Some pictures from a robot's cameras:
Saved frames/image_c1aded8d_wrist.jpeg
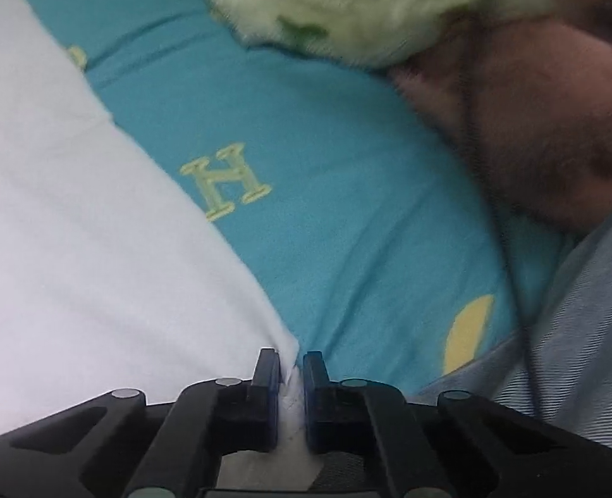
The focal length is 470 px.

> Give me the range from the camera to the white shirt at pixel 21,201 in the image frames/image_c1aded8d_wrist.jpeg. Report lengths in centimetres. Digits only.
20.5
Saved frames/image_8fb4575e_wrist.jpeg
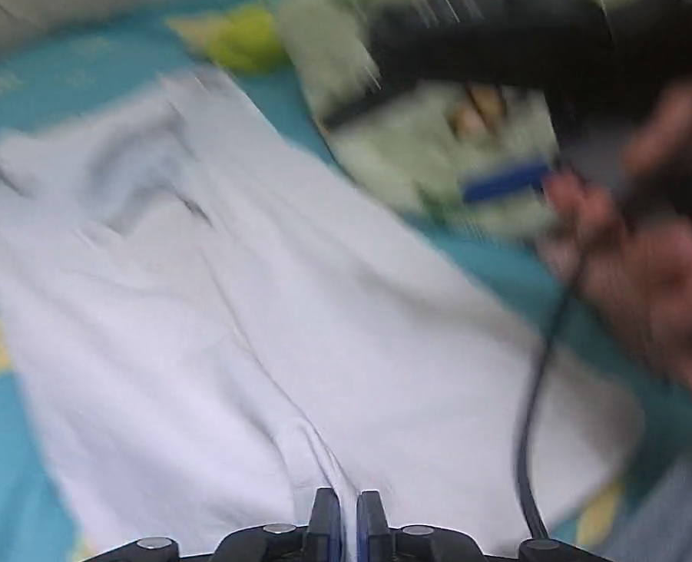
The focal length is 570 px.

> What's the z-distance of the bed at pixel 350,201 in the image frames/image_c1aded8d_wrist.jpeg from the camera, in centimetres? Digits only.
24.1
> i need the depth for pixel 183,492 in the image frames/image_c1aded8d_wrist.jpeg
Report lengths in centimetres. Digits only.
6.1
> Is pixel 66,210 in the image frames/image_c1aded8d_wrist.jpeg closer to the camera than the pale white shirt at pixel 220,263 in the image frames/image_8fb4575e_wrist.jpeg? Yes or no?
yes
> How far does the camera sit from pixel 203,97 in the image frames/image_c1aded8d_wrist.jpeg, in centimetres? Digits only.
27.4
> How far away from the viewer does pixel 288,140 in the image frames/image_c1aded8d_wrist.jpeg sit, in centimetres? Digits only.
26.1
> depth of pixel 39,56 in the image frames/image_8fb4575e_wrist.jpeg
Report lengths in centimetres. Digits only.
91.4
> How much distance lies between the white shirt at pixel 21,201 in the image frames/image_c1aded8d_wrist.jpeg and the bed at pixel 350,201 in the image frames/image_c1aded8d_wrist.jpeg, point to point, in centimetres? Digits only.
16.9
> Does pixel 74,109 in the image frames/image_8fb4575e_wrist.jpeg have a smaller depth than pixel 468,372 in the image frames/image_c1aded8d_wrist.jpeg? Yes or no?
no
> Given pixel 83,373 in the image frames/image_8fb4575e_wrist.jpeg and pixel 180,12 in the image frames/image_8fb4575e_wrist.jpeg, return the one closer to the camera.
pixel 83,373 in the image frames/image_8fb4575e_wrist.jpeg
